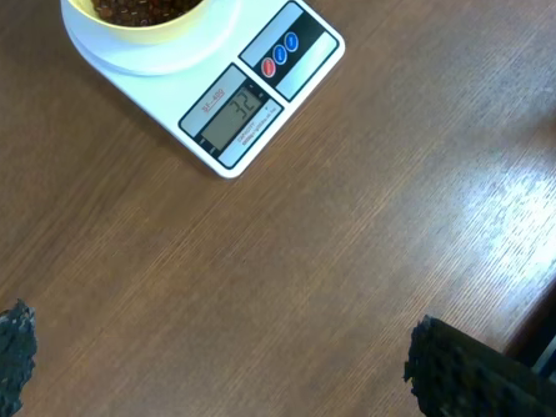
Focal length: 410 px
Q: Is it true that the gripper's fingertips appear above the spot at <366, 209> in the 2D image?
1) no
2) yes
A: 1)
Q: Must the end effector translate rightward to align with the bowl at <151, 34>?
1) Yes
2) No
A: 2)
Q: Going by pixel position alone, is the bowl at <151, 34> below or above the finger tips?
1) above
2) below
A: 1)
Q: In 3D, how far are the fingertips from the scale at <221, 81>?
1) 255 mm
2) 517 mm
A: 1)
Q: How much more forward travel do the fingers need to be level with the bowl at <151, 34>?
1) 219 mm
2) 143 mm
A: 1)
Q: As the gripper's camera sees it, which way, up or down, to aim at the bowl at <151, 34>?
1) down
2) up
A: 2)
